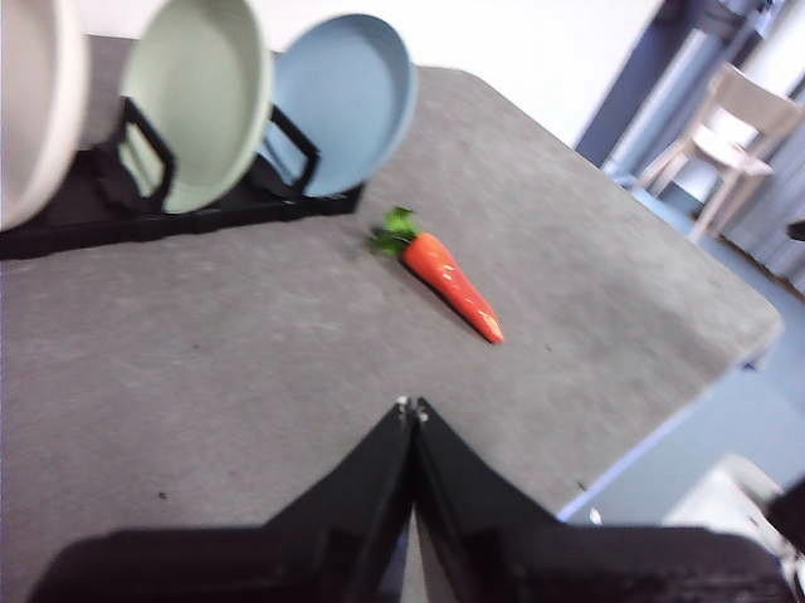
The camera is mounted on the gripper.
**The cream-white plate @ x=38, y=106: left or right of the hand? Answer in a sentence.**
To bring the tool in line with the cream-white plate @ x=38, y=106, nudge it left.

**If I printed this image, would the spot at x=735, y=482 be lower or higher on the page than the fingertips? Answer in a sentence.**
In the image, the spot at x=735, y=482 appears lower than the fingertips.

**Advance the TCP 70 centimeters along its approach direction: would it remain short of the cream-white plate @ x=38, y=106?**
No.

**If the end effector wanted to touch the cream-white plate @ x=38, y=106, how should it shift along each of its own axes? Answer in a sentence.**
The hand-frame displacement from the fingertips to the cream-white plate @ x=38, y=106 is 26.0 centimeters to the left, 6.0 centimeters up and 30.6 centimeters forward.

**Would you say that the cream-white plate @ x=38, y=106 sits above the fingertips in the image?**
Yes.

